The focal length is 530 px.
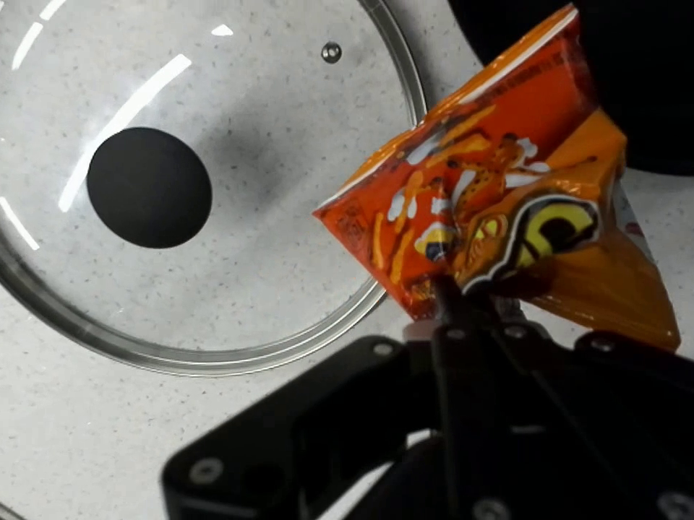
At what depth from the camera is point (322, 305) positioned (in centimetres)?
34.4

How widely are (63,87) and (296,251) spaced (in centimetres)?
15.8

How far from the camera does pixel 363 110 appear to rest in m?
0.296

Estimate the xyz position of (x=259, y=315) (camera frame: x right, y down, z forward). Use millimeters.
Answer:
(-57, 36, 348)

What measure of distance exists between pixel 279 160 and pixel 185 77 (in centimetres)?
6.7

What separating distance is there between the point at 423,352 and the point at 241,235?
22.1cm

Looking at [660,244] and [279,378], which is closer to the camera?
[660,244]

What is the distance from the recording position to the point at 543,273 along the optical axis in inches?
6.20

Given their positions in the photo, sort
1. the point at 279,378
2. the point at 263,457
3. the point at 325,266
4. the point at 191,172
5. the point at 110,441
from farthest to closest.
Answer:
the point at 110,441 > the point at 279,378 > the point at 325,266 > the point at 191,172 > the point at 263,457

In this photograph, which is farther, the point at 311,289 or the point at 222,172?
the point at 311,289

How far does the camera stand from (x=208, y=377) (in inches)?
14.36

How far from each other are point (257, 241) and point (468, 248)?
0.190 m

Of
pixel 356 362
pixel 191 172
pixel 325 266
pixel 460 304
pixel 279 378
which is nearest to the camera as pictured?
pixel 356 362

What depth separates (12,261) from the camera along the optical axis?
13.09 inches

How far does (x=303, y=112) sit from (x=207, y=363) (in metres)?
0.181

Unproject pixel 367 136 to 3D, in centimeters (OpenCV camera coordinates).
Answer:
(1.2, -7.1, 30.1)

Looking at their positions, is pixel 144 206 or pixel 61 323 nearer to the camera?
pixel 144 206

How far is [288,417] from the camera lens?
0.098 metres

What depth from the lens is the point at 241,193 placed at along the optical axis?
31.6 cm

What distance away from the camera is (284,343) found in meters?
0.354

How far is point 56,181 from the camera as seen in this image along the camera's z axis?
31.6 centimetres

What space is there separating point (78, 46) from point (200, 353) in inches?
7.79

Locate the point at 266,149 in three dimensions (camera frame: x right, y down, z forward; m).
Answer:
(-0.046, -0.064, 0.306)
